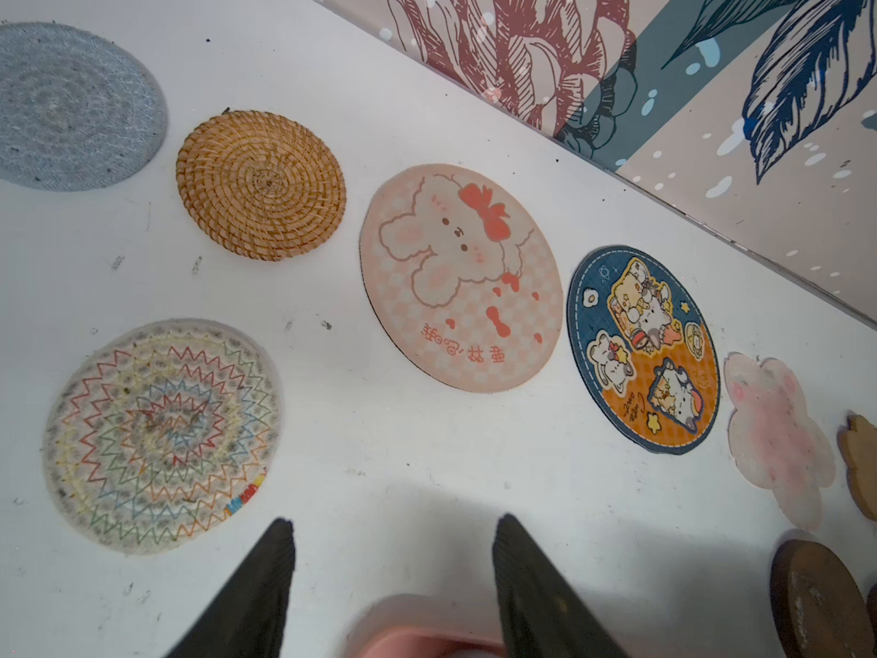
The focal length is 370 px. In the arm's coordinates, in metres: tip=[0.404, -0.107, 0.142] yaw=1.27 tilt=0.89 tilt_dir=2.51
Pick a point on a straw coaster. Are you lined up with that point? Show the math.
Straw coaster: pixel (257, 174)
Where the gripper would land if it went straight down: (308, 498)
Error right in the picture ≈ -0.049 m
Error up in the picture ≈ 0.189 m
Picture right, in the arm's axes = (cos(yaw), sin(yaw)) = (cos(1.27), sin(1.27)) = (0.296, 0.955)
Picture up, in the arm's axes = (-sin(yaw), cos(yaw)) = (-0.955, 0.296)
Move = error right × picture right + error up × picture up = -0.049 × (0.296, 0.955) + 0.189 × (-0.955, 0.296) = (-0.195, 0.009) m
Goal = tip + move = (0.404, -0.107) + (-0.195, 0.009) = (0.209, -0.098) m
Length of the move = √((-0.195)² + 0.009²) = 0.195 m
Lined up (within 0.02 m)? 0.195 ≥ 0.02, so no
